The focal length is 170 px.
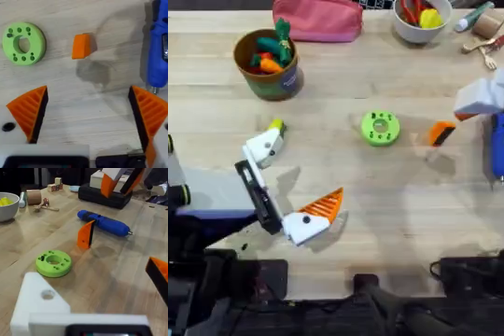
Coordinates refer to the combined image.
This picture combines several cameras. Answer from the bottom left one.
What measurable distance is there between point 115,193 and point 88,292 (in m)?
0.564

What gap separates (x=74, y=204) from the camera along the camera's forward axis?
79.7cm

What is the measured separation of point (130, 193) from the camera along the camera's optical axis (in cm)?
84.0

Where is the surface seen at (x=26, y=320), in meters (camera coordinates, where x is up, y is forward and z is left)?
(-0.045, 0.108, 0.037)

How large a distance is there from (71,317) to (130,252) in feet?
1.448

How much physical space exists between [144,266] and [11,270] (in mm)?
345

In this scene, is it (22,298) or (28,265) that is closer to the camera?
(22,298)

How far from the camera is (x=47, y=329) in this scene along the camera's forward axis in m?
0.100

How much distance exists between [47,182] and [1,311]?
266.7 cm

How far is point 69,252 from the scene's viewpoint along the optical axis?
0.483m

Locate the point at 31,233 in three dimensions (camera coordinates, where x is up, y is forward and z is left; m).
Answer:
(0.061, 0.546, 0.173)

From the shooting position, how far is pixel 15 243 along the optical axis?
1.606 feet

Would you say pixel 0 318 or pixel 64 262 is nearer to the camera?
pixel 0 318

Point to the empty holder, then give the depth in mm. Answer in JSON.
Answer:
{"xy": [39, 303], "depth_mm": 122}

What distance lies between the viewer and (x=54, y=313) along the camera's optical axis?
0.106 m

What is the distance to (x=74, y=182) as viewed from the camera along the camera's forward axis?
1.772 metres

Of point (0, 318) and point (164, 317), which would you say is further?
point (164, 317)

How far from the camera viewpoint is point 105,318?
103 mm
